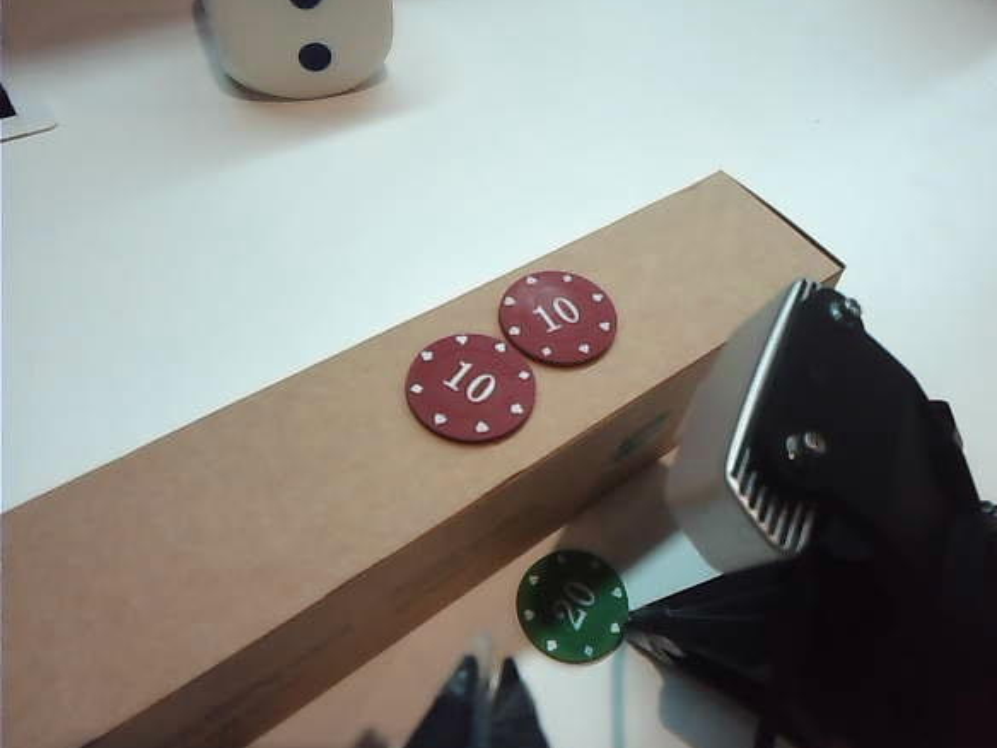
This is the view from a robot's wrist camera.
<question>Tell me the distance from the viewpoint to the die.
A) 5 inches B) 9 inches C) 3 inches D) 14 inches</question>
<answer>D</answer>
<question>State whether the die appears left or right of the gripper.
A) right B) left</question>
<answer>B</answer>
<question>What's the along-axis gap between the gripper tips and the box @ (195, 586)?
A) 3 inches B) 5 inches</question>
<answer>A</answer>
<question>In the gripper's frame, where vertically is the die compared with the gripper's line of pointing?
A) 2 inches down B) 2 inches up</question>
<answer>B</answer>
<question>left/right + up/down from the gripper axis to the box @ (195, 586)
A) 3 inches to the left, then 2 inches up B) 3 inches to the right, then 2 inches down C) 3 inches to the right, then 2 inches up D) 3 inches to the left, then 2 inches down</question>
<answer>D</answer>
